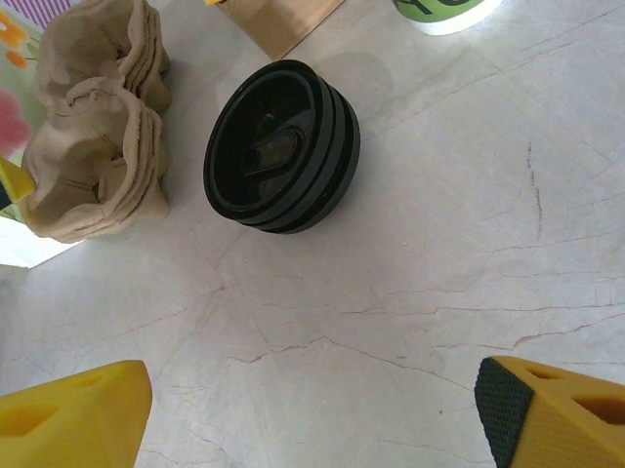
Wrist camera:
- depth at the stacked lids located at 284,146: 21.2 centimetres
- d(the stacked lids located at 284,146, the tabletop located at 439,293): 11.2 centimetres
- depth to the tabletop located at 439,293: 17.9 centimetres
